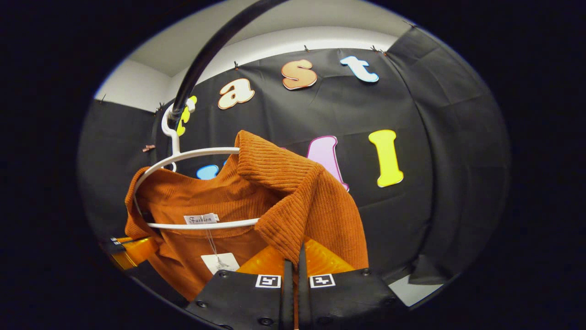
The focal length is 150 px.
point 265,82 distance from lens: 66 centimetres
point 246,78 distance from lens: 67 centimetres
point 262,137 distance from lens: 63 centimetres
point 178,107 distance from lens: 12 centimetres
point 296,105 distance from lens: 63 centimetres
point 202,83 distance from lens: 69 centimetres
